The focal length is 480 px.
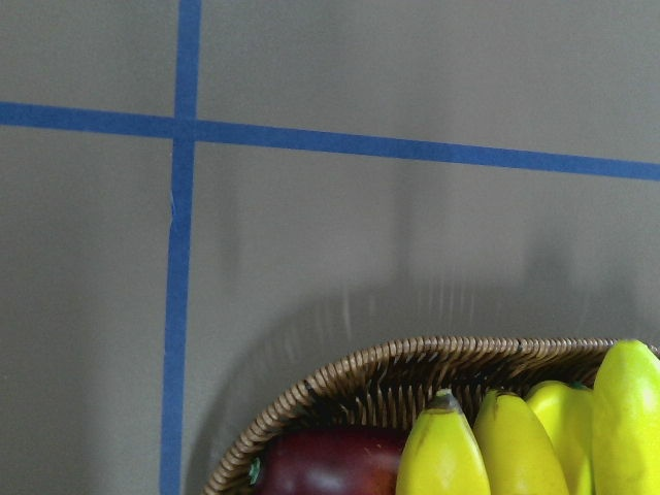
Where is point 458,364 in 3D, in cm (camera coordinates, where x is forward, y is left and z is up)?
(23.9, -6.4, -6.0)

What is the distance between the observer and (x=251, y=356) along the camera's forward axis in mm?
245

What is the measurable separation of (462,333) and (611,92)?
0.166m

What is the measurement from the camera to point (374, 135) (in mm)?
249

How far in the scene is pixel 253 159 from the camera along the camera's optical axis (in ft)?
0.774

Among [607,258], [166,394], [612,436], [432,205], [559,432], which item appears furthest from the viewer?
[607,258]

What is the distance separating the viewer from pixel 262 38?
232 mm

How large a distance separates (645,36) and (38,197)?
13.39 inches

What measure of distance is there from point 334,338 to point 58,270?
0.138 meters

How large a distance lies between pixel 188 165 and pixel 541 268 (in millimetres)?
204

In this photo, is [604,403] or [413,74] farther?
[413,74]

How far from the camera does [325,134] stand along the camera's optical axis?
243 millimetres

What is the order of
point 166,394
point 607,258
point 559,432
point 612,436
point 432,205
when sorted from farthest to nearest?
point 607,258 > point 432,205 > point 166,394 > point 559,432 > point 612,436

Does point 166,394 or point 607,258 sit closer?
point 166,394

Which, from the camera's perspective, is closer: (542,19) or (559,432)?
(559,432)

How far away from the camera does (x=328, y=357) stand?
25.4cm

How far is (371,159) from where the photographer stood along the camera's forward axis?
249 mm

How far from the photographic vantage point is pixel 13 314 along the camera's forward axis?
21.9cm

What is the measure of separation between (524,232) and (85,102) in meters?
0.237

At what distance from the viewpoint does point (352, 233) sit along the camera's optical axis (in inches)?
9.86

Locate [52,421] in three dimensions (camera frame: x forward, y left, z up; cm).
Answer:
(22.6, 13.3, -8.4)

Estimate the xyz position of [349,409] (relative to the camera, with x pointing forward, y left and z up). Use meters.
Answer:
(0.248, -0.010, -0.085)

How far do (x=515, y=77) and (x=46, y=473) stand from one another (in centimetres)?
31.5
